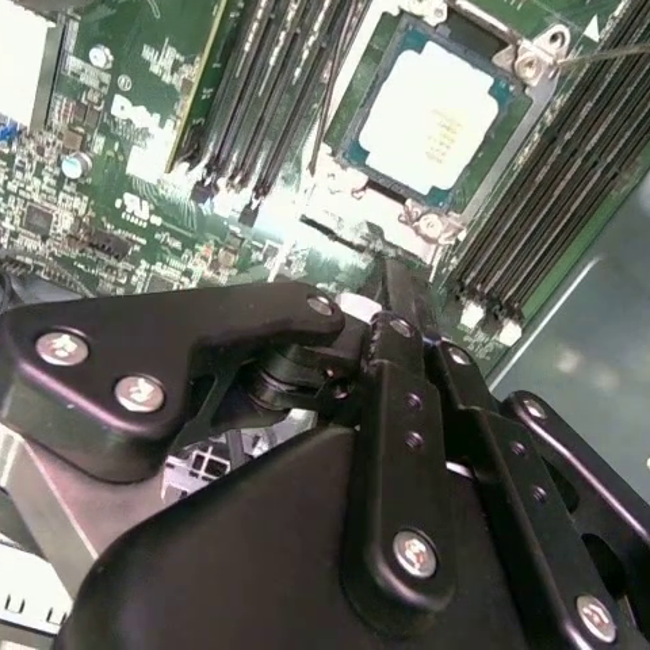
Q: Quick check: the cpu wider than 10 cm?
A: nope
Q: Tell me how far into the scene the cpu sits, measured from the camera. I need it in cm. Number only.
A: 20.3
